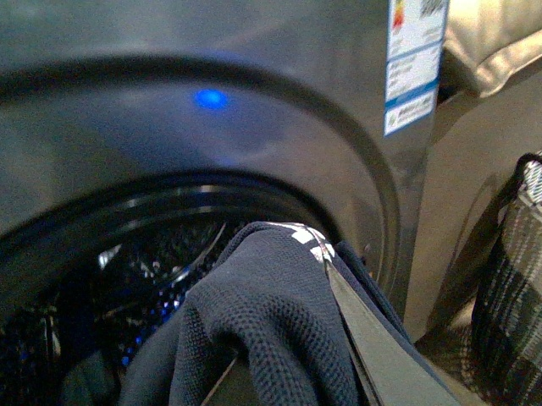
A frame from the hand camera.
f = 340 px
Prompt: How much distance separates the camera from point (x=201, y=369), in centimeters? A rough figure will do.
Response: 7 centimeters.

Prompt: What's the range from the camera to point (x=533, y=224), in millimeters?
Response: 491 millimeters.

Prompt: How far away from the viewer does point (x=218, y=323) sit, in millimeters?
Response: 62 millimeters.

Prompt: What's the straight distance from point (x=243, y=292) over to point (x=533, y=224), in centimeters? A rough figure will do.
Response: 58 centimeters.

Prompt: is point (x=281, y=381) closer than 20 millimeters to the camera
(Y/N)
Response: N.

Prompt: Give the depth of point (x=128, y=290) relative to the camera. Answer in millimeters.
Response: 733 millimeters.

